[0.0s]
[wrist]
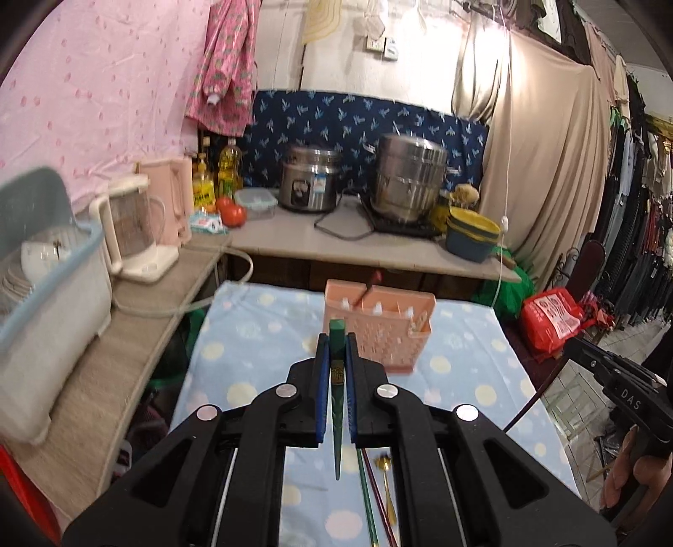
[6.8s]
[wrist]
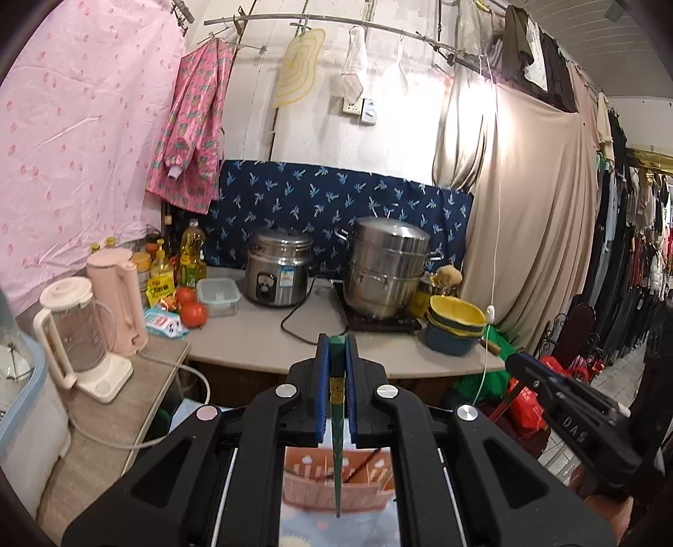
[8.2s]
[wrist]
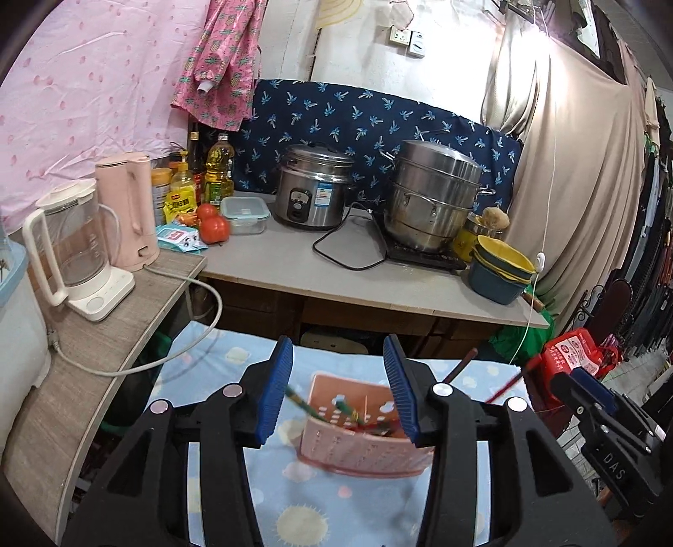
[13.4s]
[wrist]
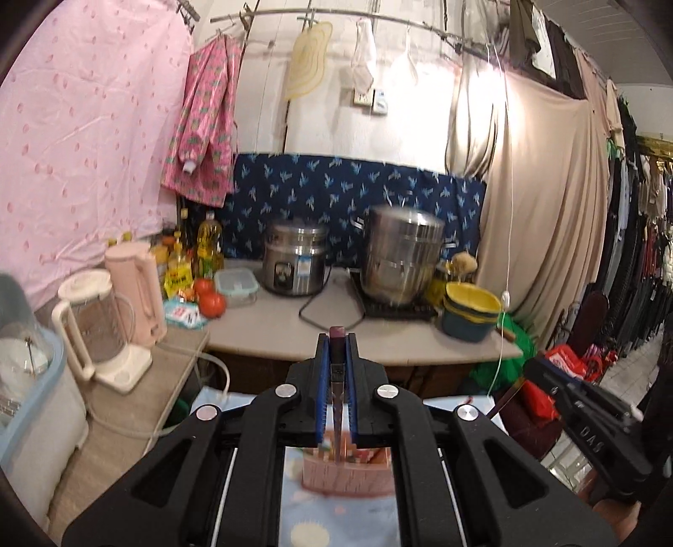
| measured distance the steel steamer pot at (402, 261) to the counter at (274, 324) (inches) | 17.7 |
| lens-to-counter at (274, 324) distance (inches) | 30.2 |
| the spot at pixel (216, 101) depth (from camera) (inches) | 29.9 |
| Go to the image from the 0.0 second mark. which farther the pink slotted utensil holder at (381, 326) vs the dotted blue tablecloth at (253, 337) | dotted blue tablecloth |
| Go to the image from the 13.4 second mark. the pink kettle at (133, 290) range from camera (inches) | 17.7 |
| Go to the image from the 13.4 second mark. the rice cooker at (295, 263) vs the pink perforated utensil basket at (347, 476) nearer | pink perforated utensil basket |
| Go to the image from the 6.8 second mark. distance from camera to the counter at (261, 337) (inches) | 29.2 |
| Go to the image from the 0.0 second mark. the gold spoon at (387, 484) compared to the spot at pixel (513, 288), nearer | gold spoon at (387, 484) |
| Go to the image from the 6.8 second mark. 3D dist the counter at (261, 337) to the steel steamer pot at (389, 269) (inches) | 17.7 |
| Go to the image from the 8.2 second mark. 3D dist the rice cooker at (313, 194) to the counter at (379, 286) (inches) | 13.6 |
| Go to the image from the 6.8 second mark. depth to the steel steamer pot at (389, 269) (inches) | 31.8 |
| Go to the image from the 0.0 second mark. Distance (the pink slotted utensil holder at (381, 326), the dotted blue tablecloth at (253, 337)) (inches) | 10.2 |
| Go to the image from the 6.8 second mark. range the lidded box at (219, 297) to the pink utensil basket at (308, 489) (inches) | 25.9 |
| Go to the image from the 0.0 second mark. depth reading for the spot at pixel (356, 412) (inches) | 2.7 |
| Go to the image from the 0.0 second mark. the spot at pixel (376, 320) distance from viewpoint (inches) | 15.3 |
